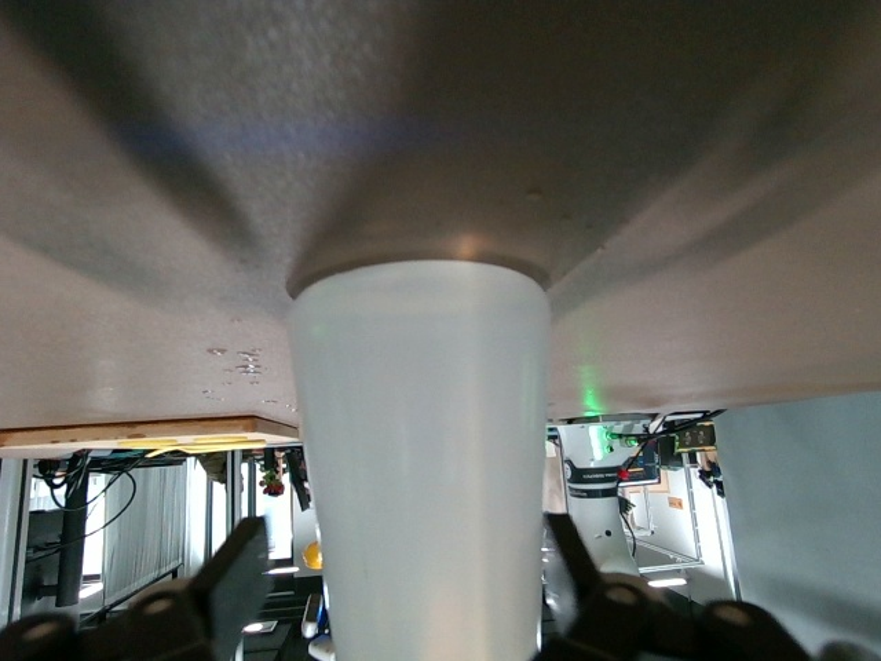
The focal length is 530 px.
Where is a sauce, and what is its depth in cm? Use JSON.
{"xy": [420, 441], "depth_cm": 11.8}
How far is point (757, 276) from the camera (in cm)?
14.9
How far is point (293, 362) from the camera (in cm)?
13.9
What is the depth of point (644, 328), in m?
0.22
